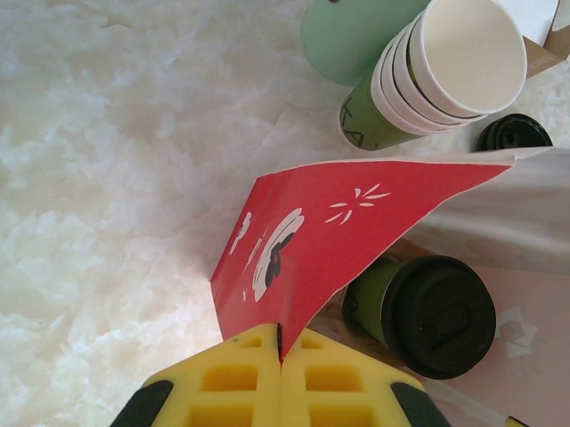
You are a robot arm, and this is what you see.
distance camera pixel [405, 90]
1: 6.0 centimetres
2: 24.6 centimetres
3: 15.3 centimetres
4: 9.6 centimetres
2

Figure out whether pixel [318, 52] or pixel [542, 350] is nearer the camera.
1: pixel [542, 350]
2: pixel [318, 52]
1

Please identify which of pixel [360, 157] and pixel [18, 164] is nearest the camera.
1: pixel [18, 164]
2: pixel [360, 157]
1

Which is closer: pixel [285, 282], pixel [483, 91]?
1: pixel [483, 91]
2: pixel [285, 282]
2

